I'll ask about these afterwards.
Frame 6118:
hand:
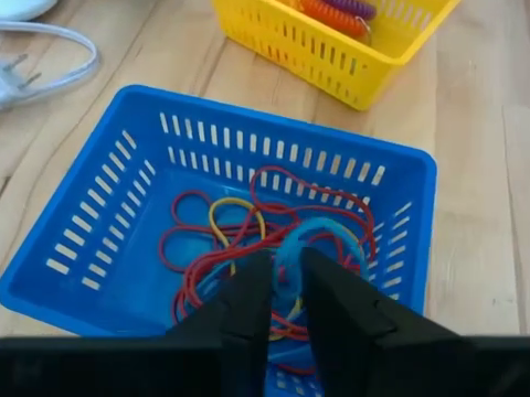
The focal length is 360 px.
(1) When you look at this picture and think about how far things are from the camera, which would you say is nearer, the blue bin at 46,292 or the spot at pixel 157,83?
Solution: blue bin at 46,292
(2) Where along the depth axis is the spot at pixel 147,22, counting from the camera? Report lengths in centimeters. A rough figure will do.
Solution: 28
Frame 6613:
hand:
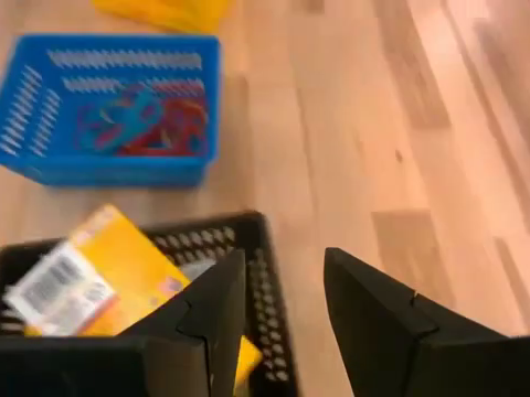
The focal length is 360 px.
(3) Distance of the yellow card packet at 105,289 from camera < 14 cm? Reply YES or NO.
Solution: NO.
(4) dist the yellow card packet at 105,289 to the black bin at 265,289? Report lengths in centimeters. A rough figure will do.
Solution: 9
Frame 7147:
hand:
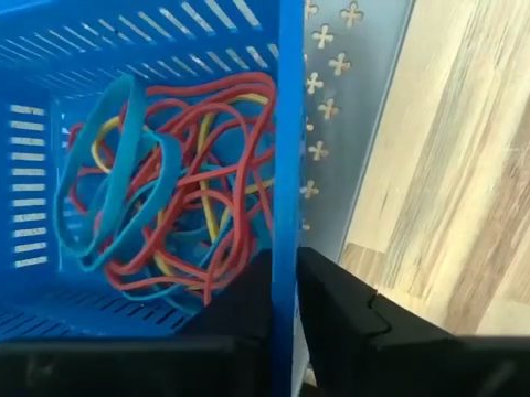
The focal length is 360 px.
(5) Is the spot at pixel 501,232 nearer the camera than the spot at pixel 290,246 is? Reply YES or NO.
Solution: NO.
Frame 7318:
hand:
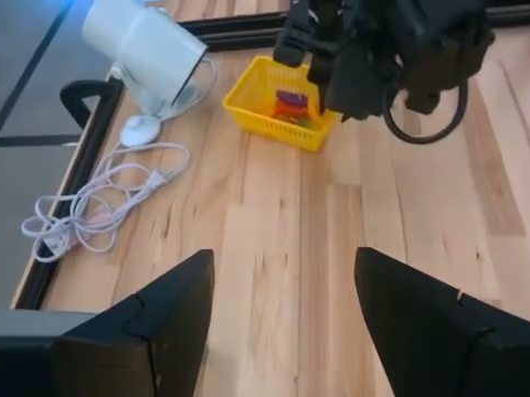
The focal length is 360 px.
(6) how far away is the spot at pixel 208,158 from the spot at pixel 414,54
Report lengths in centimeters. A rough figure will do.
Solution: 33
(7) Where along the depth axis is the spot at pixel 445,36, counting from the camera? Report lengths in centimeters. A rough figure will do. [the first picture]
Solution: 28
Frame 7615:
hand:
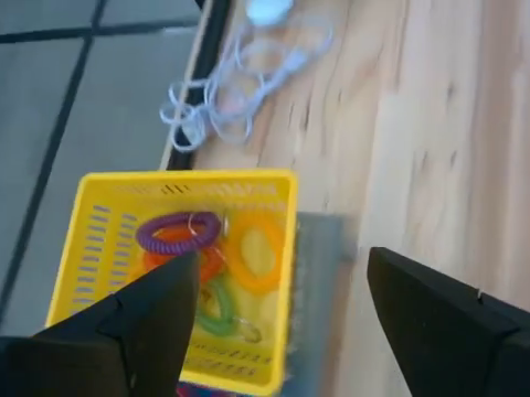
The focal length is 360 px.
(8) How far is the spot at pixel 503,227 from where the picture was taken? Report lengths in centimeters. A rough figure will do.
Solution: 34
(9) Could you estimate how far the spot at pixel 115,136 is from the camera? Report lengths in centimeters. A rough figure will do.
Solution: 172
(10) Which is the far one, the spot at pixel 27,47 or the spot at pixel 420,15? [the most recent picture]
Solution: spot at pixel 27,47
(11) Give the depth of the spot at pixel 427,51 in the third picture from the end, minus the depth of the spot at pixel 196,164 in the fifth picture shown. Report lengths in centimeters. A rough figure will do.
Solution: -22
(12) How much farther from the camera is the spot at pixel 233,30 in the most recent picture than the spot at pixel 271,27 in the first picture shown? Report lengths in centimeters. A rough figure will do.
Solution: 28
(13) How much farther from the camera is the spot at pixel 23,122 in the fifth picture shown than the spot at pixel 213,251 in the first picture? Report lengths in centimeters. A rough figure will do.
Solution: 180
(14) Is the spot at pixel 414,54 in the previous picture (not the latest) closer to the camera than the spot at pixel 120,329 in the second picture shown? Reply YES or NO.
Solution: NO.
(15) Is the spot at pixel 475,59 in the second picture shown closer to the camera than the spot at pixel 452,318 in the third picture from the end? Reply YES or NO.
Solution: NO.
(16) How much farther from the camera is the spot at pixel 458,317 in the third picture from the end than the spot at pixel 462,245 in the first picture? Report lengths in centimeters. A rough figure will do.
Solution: 10
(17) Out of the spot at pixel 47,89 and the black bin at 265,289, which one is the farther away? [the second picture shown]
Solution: spot at pixel 47,89
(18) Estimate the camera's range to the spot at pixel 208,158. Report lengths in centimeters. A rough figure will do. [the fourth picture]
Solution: 53
